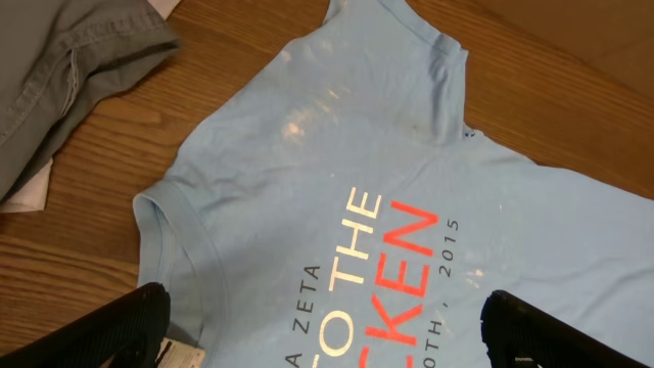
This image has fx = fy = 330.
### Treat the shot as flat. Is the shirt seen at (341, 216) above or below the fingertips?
Above.

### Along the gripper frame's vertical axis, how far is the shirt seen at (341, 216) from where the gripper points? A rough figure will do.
9 cm down.

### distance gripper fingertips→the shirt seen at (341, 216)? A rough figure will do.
22 cm.

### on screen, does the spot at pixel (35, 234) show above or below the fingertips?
Above.

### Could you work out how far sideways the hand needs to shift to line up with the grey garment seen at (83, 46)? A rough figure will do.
16 cm left.

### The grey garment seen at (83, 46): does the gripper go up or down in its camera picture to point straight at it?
Up.

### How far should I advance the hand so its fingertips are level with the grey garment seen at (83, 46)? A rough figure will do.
16 cm.

